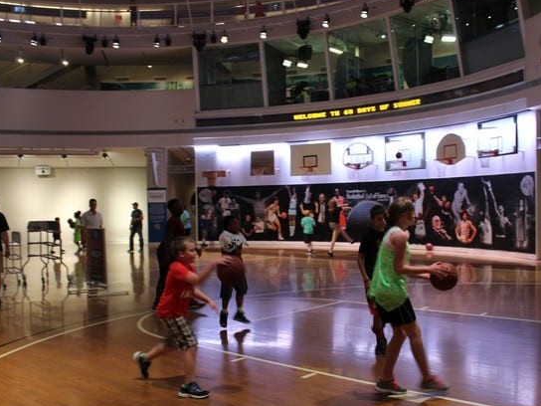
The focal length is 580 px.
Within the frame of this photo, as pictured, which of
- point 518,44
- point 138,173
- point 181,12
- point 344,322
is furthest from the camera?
point 138,173

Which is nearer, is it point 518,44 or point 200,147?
point 518,44

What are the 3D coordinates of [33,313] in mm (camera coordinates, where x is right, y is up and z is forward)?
(-3853, -1809, 9664)

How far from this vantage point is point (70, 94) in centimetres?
2483

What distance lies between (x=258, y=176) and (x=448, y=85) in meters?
8.91

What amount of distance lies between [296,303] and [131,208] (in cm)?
2137

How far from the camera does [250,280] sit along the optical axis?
43.9 feet

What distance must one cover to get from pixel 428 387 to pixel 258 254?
1571 cm

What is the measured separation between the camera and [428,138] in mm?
19553

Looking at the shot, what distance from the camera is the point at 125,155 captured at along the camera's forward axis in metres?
27.2

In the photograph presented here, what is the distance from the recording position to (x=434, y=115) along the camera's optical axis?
18.6m

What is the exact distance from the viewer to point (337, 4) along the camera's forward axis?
68.3ft

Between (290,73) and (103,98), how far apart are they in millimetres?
7977

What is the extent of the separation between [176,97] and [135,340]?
18497 mm

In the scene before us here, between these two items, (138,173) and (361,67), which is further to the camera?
(138,173)

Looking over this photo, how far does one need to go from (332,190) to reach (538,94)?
931 cm

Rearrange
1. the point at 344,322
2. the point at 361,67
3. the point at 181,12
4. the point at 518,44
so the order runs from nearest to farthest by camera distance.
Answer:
the point at 344,322, the point at 518,44, the point at 361,67, the point at 181,12

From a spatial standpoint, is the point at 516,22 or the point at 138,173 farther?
the point at 138,173

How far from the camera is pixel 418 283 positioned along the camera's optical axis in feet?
39.3

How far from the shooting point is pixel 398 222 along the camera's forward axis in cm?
501

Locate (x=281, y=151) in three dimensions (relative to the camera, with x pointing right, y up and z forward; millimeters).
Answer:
(473, 2070, 23669)

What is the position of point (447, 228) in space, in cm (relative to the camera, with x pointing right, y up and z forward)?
(581, -83, 1887)

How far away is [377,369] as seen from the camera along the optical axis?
5.82m
